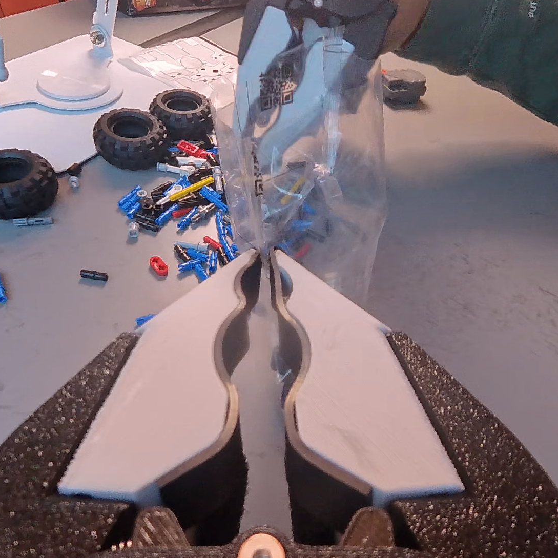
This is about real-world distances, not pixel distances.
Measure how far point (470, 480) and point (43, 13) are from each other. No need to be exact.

64 cm

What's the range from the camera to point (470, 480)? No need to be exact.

6 cm

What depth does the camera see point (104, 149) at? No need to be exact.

31 cm

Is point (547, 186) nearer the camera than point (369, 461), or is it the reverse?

point (369, 461)

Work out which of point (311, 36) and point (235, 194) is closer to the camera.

point (235, 194)

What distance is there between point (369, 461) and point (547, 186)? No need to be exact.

42 cm

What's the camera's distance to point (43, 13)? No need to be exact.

51 cm

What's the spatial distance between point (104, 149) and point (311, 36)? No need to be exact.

17 cm

